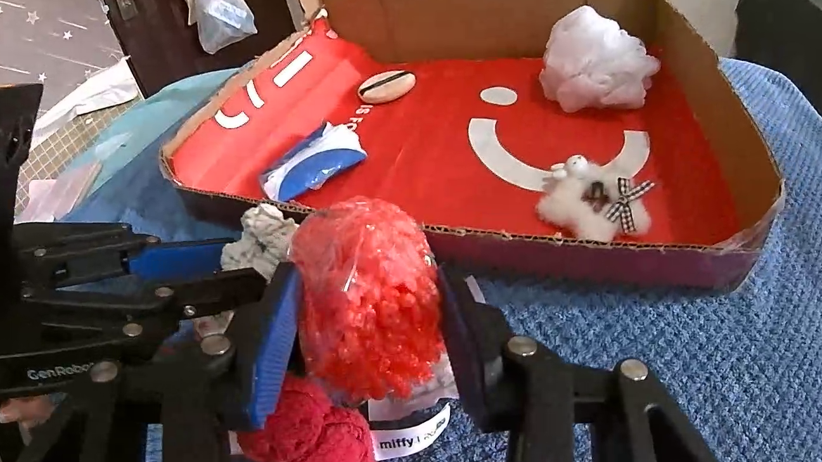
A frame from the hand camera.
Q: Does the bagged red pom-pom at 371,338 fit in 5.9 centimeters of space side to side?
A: yes
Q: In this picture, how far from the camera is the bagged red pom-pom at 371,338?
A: 9.5 centimeters
